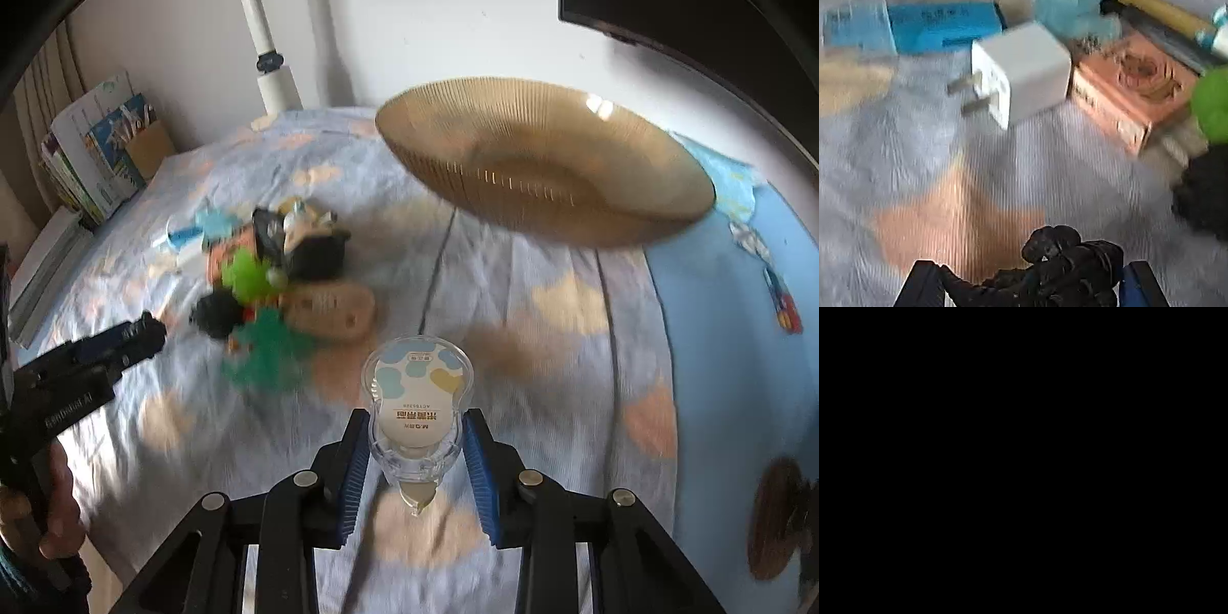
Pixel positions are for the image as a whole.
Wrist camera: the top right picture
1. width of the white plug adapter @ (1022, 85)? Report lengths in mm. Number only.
38
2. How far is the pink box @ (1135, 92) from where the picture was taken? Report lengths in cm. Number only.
16.3
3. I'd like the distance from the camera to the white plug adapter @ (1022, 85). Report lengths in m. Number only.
0.157
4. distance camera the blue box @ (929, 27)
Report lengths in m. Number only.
0.183
